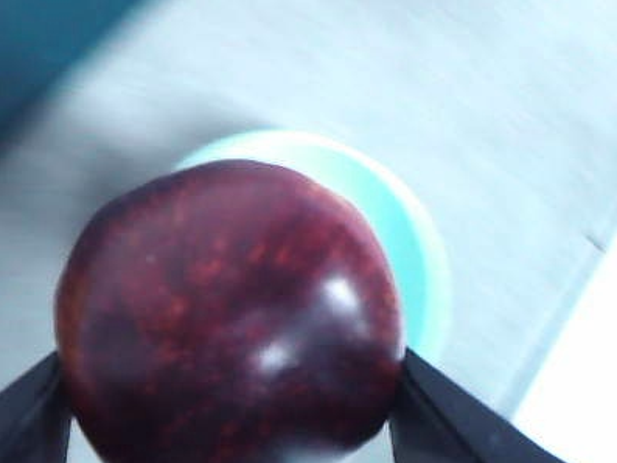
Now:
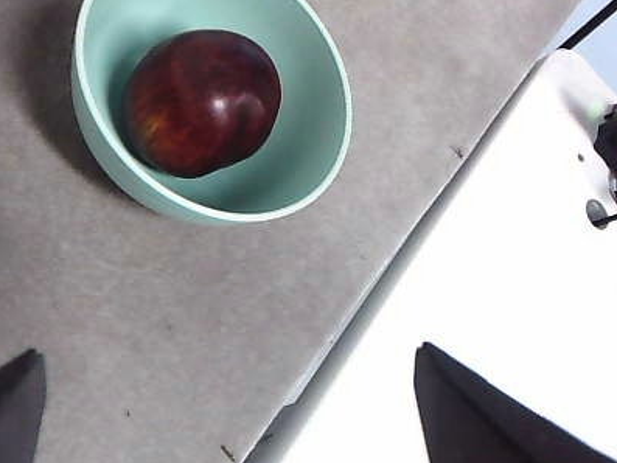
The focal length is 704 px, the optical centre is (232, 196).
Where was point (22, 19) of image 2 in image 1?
hidden
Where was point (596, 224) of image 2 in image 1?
out of view
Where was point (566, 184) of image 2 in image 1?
out of view
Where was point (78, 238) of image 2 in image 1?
hidden
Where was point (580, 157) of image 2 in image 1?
out of view
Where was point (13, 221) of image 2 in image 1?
hidden
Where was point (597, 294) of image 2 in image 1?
out of view
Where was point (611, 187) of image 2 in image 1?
out of view
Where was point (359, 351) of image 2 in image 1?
out of view
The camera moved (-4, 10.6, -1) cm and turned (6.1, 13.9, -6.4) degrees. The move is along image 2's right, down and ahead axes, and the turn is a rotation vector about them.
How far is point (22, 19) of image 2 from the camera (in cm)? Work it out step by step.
In image 1: hidden, so can't triangulate
Depth by eye: about 30.5 cm
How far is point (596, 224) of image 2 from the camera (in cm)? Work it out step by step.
In image 1: out of view, so can't triangulate
Depth by eye: about 44.0 cm
